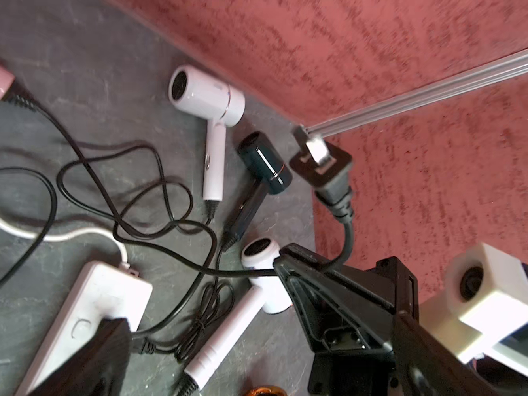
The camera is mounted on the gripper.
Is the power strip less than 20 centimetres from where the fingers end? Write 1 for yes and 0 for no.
0
